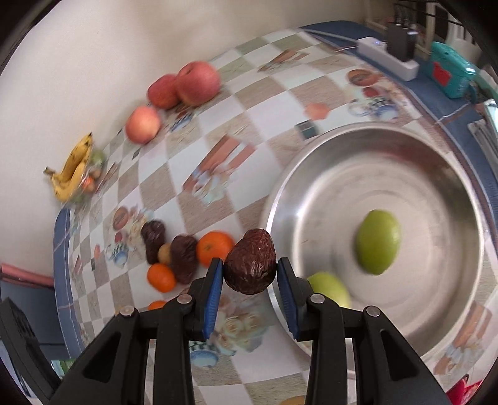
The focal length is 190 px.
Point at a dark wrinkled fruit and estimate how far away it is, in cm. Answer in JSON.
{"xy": [249, 266], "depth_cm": 10.8}
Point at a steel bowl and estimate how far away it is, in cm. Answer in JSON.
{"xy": [357, 169], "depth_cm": 16.8}
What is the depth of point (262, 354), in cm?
15.3
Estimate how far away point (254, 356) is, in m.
0.155
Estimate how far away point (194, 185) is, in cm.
23.3
